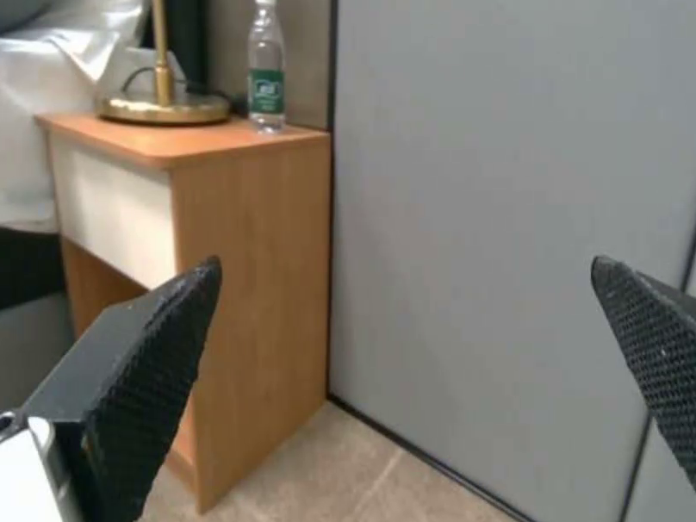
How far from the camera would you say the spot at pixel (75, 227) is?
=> approx. 73.0 cm
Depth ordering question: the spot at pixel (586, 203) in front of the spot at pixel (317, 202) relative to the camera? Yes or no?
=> yes
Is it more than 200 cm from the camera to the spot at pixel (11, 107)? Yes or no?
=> no
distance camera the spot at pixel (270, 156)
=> approx. 66.0 cm
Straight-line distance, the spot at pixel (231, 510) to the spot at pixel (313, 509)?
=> approx. 13.3 cm
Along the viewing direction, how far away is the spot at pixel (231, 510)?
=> approx. 68.8 cm
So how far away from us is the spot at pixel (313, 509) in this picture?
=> approx. 69.8 cm
